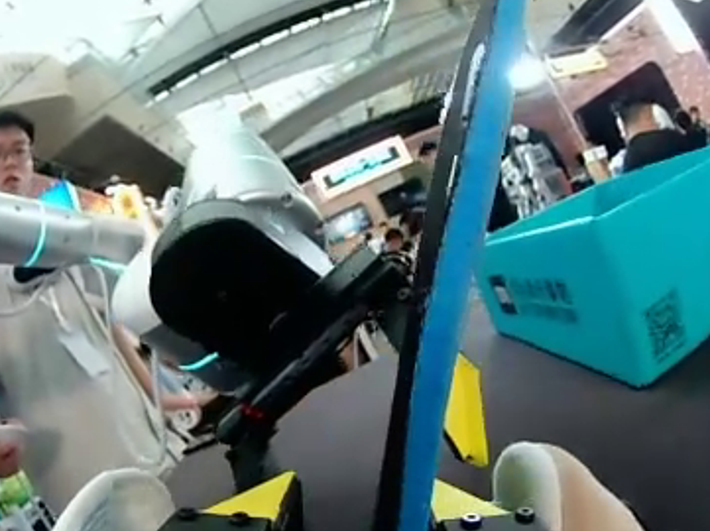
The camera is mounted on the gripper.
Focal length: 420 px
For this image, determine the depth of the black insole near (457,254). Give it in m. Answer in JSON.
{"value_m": 0.07}
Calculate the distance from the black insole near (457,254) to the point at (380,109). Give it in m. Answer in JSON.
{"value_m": 7.43}
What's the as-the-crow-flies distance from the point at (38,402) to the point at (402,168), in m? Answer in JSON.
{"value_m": 6.86}
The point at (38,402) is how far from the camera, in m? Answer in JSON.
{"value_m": 0.63}
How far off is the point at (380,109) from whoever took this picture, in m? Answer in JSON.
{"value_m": 6.95}
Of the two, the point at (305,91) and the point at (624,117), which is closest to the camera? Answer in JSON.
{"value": "point at (624,117)"}
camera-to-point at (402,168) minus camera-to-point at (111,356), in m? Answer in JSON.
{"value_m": 6.23}
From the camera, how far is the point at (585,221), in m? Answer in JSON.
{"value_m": 0.27}
